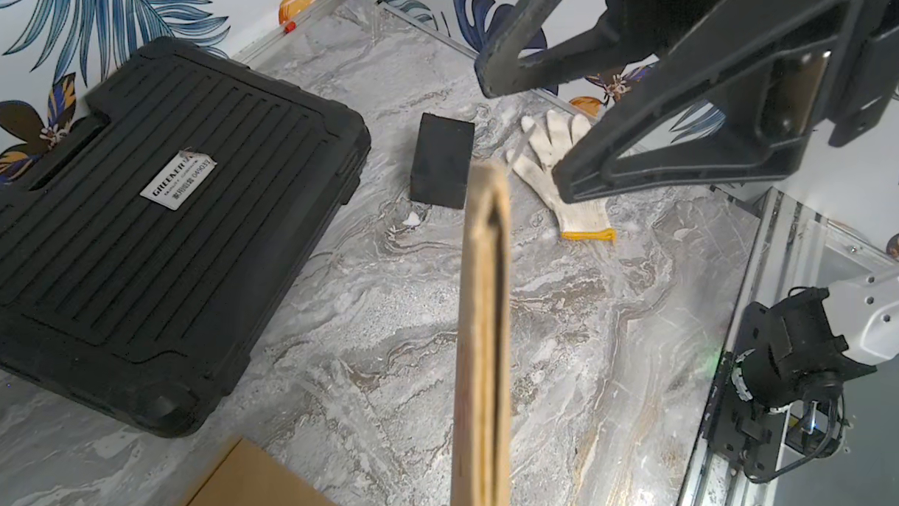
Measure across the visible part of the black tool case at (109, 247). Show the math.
True size ≈ 36.0 cm
Opposite edges: (29, 379), (225, 59)
Size in the image = √((225 - 29)² + (379 - 59)²) = 375 px
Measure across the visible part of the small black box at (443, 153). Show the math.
True size ≈ 11.3 cm
Opposite edges: (435, 204), (449, 119)
Size in the image = √((449 - 435)² + (204 - 119)²) = 86 px
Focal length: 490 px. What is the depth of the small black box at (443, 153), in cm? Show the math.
Distance from the camera = focal length × true size / size in the image = 490 × 11.3 / 86 = 64.4 cm
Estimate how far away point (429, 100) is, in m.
0.710
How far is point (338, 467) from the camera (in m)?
0.461
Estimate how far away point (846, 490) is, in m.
0.534
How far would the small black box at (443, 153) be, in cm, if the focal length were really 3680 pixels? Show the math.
Distance from the camera = focal length × true size / size in the image = 3680 × 11.3 / 86 = 483.5 cm
